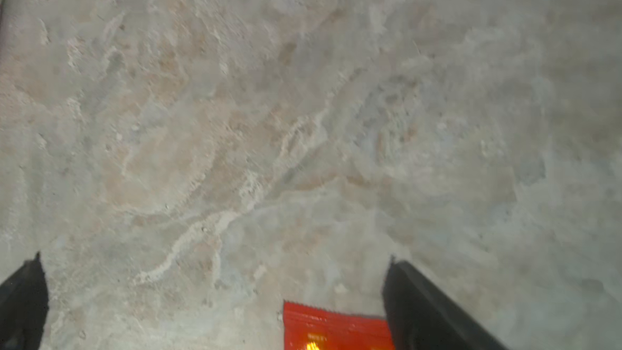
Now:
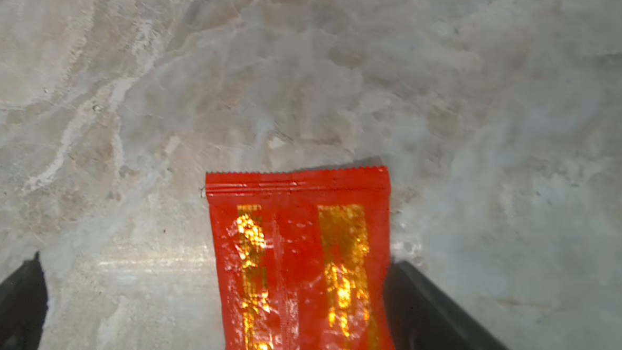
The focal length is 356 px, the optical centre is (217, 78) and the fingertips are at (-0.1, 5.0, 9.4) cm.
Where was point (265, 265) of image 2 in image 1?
out of view
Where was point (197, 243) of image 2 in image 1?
out of view
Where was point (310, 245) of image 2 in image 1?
out of view
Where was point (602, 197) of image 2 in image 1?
out of view
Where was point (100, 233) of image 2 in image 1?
[191, 331]
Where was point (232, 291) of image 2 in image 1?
out of view
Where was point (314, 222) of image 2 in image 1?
out of view
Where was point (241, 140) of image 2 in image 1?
[314, 281]
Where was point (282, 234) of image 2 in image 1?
out of view
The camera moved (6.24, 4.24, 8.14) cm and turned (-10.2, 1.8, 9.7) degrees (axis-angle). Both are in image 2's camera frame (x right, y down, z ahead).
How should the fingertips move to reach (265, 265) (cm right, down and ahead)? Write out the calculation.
Same point in image 1: out of view, so can't triangulate
Estimated depth ≈ 16.5 cm
Right of the camera ≈ 2.3 cm
Down from the camera ≈ 8.1 cm
From the fingertips = (right, down, depth) - fingertips = (2.3, 8.1, 16.5) - (-0.1, 5.0, 9.4) = (2.4, 3.1, 7.1) cm
Between the fingers? no
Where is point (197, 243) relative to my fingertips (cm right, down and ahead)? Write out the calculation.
Same point in image 1: out of view, so can't triangulate
Estimated depth ≈ 18.4 cm
Right of the camera ≈ -1.0 cm
Down from the camera ≈ 8.0 cm
From the fingertips = (right, down, depth) - fingertips = (-1.0, 8.0, 18.4) - (-0.1, 5.0, 9.4) = (-0.9, 3.0, 9.0) cm
Between the fingers? no
